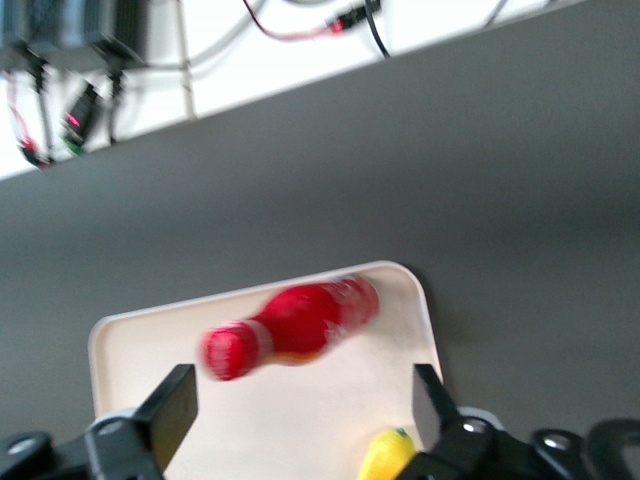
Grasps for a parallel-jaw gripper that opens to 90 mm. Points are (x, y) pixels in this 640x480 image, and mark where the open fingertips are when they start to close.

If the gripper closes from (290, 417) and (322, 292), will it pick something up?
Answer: No

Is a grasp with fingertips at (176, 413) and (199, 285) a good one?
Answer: No

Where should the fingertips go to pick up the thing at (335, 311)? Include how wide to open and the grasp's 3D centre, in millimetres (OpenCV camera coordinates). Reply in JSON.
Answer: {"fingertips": [[270, 413], [281, 281]], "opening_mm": 65, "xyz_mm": [-24, 53, 192]}

